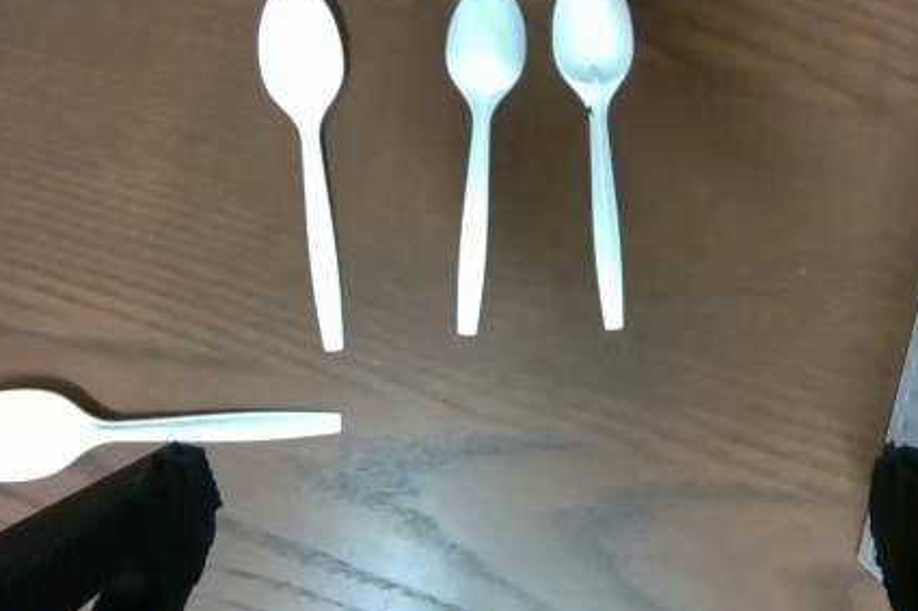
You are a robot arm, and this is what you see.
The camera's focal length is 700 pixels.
Query: Is the fingertip distance to the white spoon at pixel 14,432 shorter than 21 centimetres? (yes/no)
Result: no
